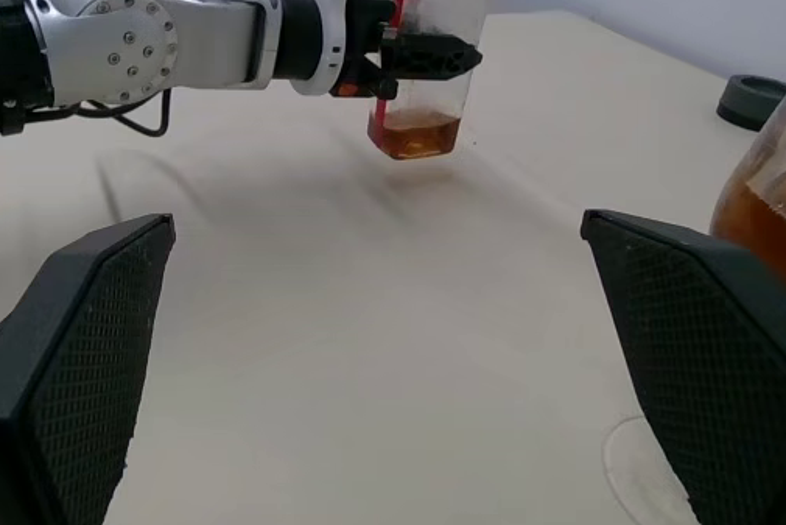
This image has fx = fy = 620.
> real length of the drink seen at (411, 134)?
62mm
> What's the range from the camera to the drink seen at (411, 134)?
428mm
